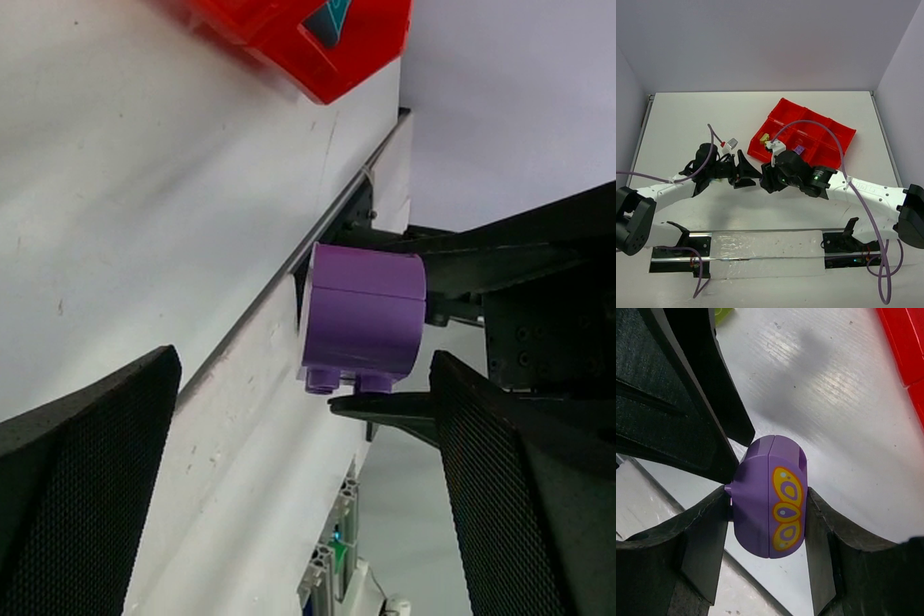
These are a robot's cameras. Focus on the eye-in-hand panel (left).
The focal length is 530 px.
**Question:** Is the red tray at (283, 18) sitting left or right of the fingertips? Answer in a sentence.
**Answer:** From the hand's current position, the red tray at (283, 18) is to the left.

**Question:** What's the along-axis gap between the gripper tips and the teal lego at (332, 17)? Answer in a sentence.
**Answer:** Counting only the direction the gripper points, the teal lego at (332, 17) is ahead of the jaw tips by 24.4 cm.

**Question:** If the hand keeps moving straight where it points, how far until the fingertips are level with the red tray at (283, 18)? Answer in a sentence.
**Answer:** The along-axis distance from the fingertips to the red tray at (283, 18) works out to 17.9 cm.

